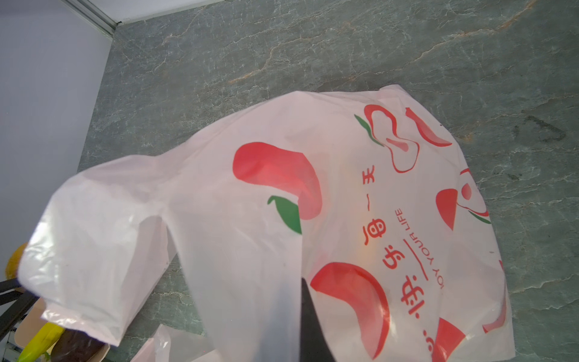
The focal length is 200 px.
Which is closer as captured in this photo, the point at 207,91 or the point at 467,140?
the point at 467,140

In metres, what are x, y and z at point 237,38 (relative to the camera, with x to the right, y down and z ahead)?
(-0.114, -0.266, 0.422)

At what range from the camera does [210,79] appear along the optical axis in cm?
42.3

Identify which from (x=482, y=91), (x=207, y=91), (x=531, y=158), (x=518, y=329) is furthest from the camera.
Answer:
(x=207, y=91)

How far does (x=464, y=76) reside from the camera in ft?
0.94

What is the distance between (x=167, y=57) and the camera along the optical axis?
0.48 meters

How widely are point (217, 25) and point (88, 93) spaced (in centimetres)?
39.6

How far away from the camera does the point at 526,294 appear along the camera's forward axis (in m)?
0.23

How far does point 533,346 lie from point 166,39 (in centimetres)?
78.9

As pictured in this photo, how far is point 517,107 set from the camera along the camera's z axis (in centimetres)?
26.2

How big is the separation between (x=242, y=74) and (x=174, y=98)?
16.7 centimetres

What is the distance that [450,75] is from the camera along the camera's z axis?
292 mm

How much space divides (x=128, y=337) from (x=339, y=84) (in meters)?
0.56

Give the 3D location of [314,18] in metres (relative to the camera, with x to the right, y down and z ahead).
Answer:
(0.041, -0.272, 0.376)

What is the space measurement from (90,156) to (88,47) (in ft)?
0.99

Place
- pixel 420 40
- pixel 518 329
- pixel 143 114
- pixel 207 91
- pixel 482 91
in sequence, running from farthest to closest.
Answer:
pixel 143 114
pixel 207 91
pixel 420 40
pixel 482 91
pixel 518 329

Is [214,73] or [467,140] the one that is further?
[214,73]

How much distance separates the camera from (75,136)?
1.684 feet

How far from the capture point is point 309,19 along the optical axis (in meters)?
0.38

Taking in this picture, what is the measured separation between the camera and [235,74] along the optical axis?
1.332 feet

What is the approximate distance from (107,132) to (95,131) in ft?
0.15

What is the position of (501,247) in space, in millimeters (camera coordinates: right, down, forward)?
(249, 80, 241)

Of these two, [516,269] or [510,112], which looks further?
[510,112]
